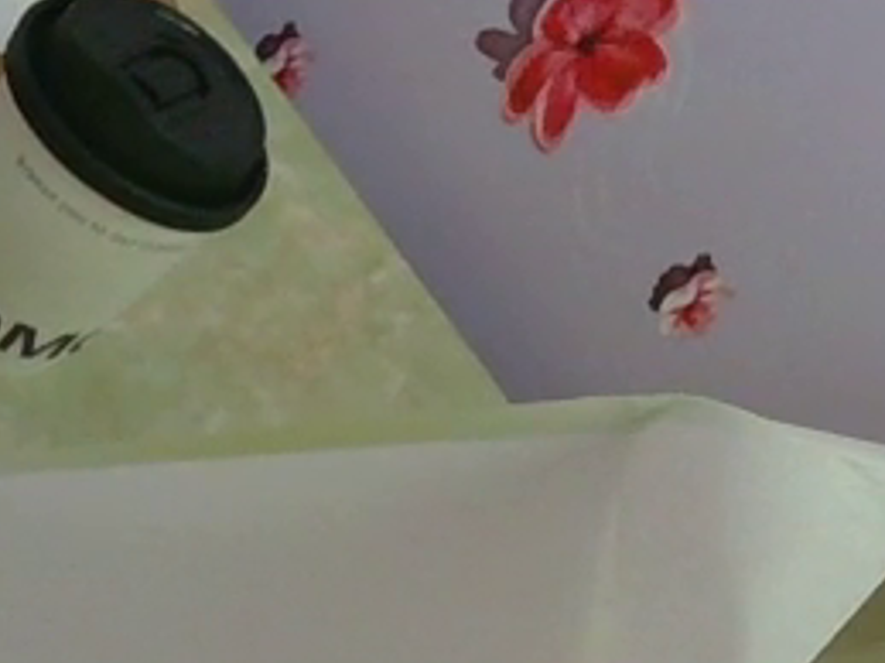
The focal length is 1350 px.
**To blur out the black lid for privacy, which half of the image should I blur, right or left?
[A] right
[B] left**
B

**Bucketing x into two bins where bin 0 is the left half, which does the black lid fall in, column 1 or column 0?
[A] column 0
[B] column 1**
A

